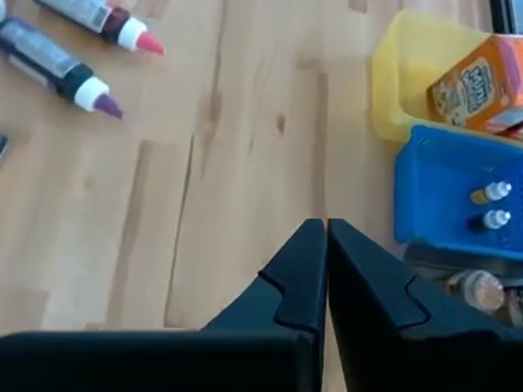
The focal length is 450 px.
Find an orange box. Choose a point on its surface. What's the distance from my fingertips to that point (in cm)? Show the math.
Where the fingertips would meet: at (337, 243), depth ≈ 10.9 cm
Orange box: at (488, 94), depth ≈ 41.5 cm
Forward = object depth - fingertip depth = 41.5 - 10.9 = 30.6 cm
Right of the fingertips ≈ 17.1 cm
Down from the fingertips ≈ -8.6 cm
Straight-line distance = √(forward² + right² + down²) = √(30.6² + 17.1² + (-8.6)²) = 36.1 cm
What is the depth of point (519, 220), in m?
0.46
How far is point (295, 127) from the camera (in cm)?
45.0
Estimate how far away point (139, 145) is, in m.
0.40
